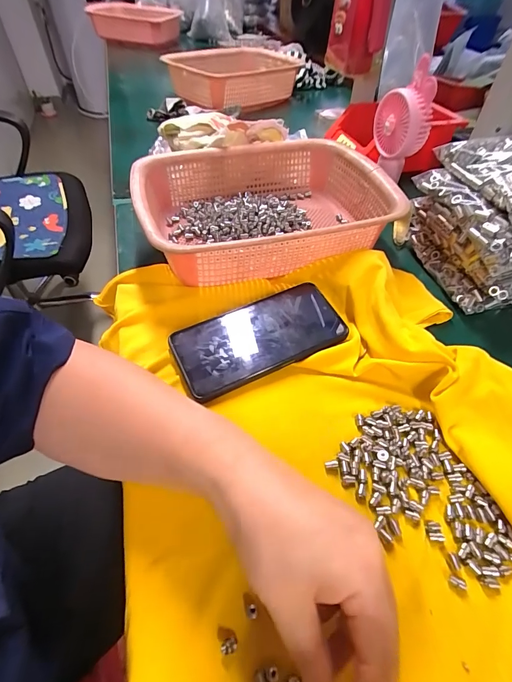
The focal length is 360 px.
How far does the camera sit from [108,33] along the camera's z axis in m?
1.197

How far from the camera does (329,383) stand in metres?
0.331

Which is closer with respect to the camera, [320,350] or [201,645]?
[201,645]

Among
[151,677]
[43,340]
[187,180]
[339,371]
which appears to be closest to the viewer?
[151,677]

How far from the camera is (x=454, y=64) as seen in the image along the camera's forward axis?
0.822 meters

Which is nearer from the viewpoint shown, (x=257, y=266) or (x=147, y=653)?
(x=147, y=653)

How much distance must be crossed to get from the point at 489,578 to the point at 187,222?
457mm

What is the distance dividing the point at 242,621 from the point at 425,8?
0.962 m

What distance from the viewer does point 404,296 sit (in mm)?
402

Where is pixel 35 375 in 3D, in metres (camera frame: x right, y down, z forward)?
(-0.144, 0.022, 0.235)

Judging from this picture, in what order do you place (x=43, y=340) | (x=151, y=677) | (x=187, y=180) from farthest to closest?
(x=187, y=180) → (x=43, y=340) → (x=151, y=677)

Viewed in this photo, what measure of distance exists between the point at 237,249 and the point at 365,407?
19.3 cm

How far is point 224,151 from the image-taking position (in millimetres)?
482

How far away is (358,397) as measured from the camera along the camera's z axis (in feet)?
1.062

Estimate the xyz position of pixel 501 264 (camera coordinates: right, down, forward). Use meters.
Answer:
(0.224, -0.070, 0.327)

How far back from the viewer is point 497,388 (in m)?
0.312

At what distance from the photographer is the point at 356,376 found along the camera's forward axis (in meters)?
0.331

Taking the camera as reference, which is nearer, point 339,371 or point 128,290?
point 339,371

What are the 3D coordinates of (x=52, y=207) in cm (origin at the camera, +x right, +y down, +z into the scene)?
(-61.8, -40.4, 109.1)

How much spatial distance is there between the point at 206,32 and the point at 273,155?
1104mm

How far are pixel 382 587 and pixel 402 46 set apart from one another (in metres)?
0.817

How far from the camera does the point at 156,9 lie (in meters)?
1.151

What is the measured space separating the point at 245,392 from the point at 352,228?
0.201 meters
